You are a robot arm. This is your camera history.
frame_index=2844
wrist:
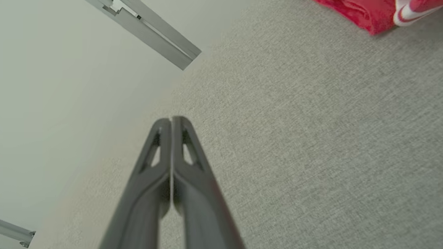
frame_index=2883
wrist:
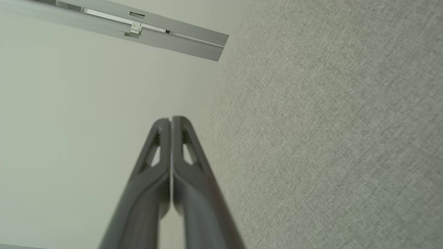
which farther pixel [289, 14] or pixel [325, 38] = pixel [289, 14]
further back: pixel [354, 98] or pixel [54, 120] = pixel [54, 120]
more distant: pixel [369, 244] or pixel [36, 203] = pixel [36, 203]
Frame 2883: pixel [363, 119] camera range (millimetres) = 198
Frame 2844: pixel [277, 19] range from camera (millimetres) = 345
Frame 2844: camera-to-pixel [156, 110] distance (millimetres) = 463
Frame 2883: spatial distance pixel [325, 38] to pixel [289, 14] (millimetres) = 65
